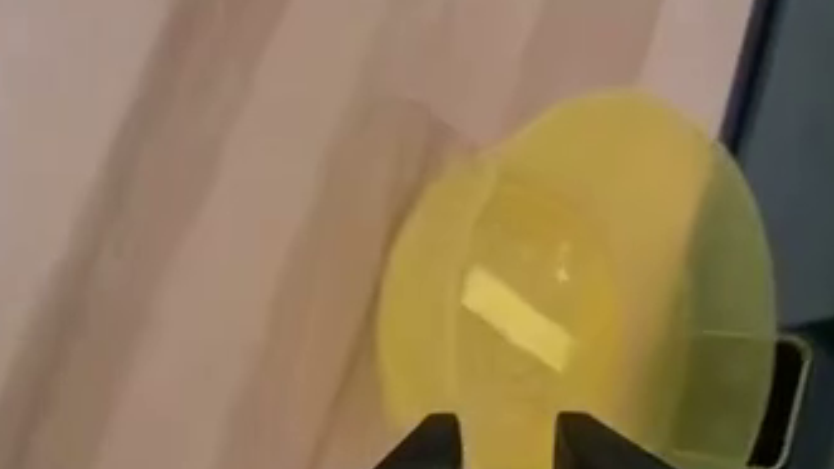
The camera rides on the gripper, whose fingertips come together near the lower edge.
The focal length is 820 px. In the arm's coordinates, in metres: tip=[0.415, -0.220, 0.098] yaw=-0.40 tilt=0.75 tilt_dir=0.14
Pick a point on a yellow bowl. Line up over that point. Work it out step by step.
Yellow bowl: at (578, 283)
Where the gripper would land: (214, 408)
Offset right in the image ≈ 0.114 m
Offset up in the image ≈ 0.032 m
Image right, in the arm's axes = (cos(yaw), sin(yaw)) = (cos(-0.40), sin(-0.40)) = (0.921, -0.389)
Image up, in the arm's axes = (-sin(yaw), cos(yaw)) = (0.389, 0.921)
Move = offset right × image right + offset up × image up = 0.114 × (0.921, -0.389) + 0.032 × (0.389, 0.921) = (0.117, -0.015) m
Target = tip + move = (0.415, -0.220) + (0.117, -0.015) = (0.532, -0.235) m
Distance to move = √(0.117² + (-0.015)²) = 0.118 m
Lined up to begin with (within 0.02 m)? 0.118 ≥ 0.02, so no
